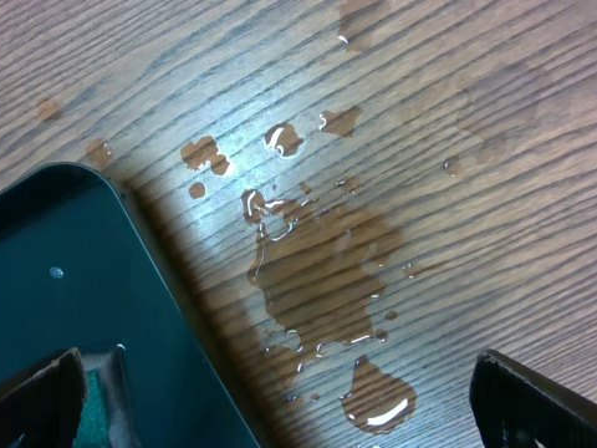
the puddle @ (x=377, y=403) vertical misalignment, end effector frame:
Down 107 mm
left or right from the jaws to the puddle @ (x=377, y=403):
Right
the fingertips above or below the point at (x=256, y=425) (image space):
Above
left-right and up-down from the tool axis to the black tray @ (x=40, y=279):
Left 126 mm; down 44 mm
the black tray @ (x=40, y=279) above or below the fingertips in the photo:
Above
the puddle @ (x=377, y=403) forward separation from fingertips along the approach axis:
85 mm
